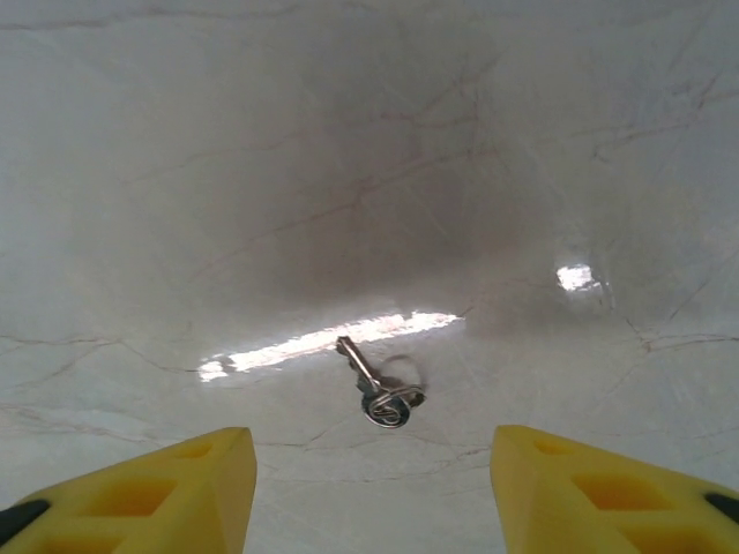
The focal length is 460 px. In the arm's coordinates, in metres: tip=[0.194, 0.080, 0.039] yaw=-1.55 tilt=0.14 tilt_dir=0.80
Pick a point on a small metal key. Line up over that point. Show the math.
Small metal key: at (388, 404)
Where the gripper would land: (382, 365)
Gap right in the picture ≈ 0.002 m
Gap up in the picture ≈ -0.012 m
Picture right, in the arm's axes = (cos(yaw), sin(yaw)) = (cos(-1.55), sin(-1.55)) = (0.021, -1.000)
Picture up, in the arm's axes = (-sin(yaw), cos(yaw)) = (1.000, 0.021)
Move = gap right * picture right + gap up * picture up = 0.002 * (0.021, -1.000) + (-0.012) * (1.000, 0.021) = (-0.012, -0.002) m
Goal = tip + move = (0.194, 0.080) + (-0.012, -0.002) = (0.182, 0.078) m
Distance to move = sqrt((-0.012)^2 + (-0.002)^2) = 0.012 m
Lined up to begin with (within 0.02 m)? 0.012 < 0.02, so yes
